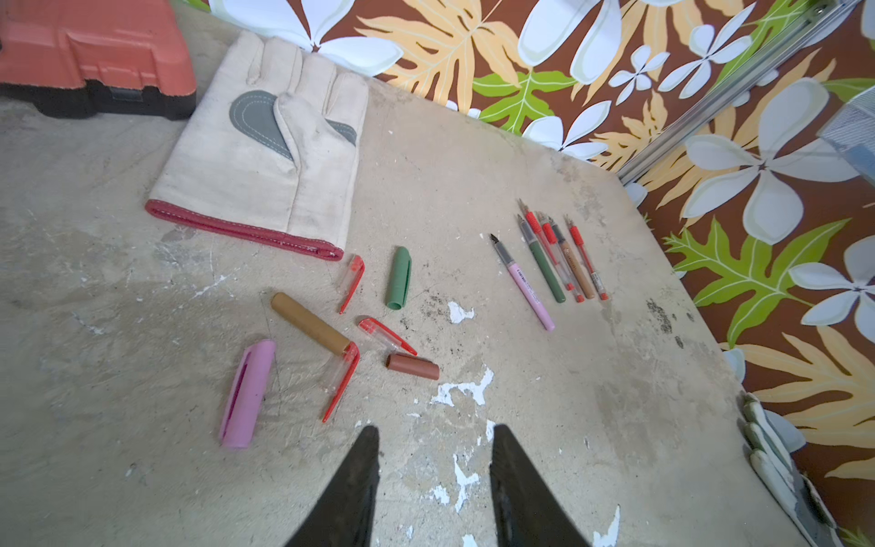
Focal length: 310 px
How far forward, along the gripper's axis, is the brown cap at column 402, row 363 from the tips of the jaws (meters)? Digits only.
0.116
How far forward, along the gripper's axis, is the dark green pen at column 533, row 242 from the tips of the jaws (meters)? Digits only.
0.308
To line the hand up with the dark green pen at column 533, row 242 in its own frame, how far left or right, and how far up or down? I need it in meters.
0.127 right, 0.061 down
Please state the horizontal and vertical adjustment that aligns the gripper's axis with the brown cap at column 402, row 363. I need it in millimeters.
25 left, 76 down
